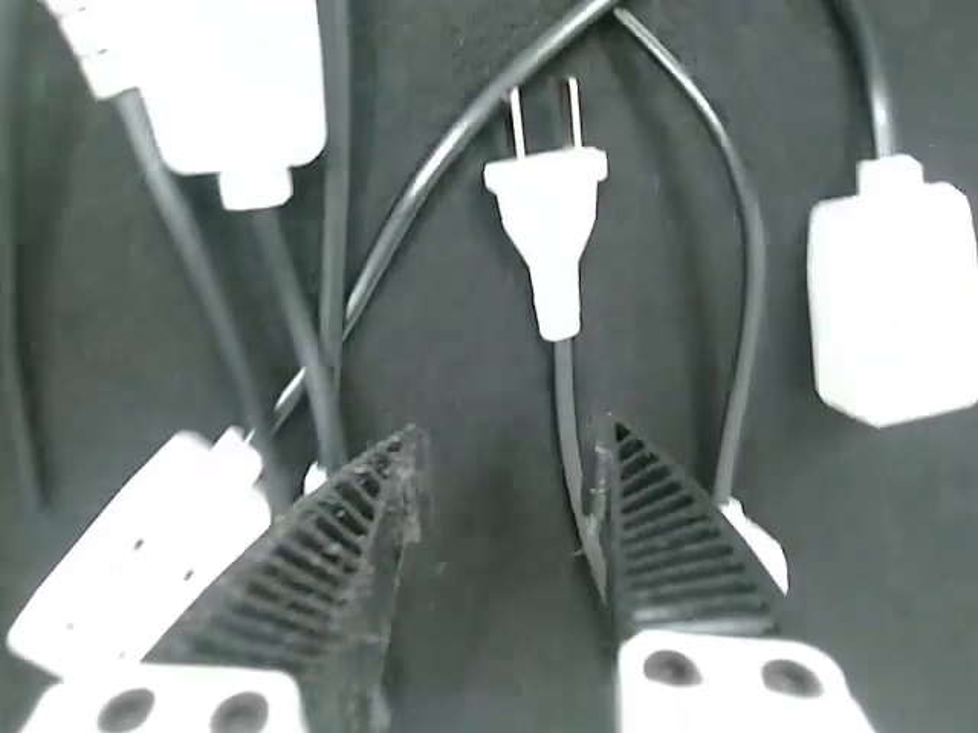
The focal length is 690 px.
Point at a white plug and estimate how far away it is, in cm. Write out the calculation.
Pixel: (544, 191)
Edge pixels: (504, 227), (596, 193)
Apparent size = √((596 − 504)² + (227 − 193)²) = 98 px
True size ≈ 2.1 cm
Depth = focal length × true size ÷ apparent size = 690 × 2.1 ÷ 98 = 14.8 cm
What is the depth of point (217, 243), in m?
0.143
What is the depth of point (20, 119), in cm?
13.0
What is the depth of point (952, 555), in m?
0.204
